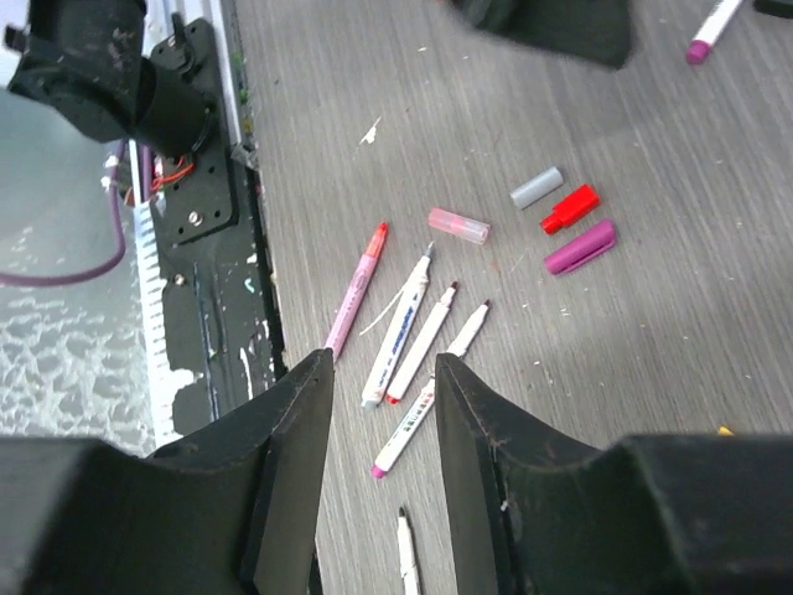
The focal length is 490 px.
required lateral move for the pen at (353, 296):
Left
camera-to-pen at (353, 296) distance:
33.2 cm
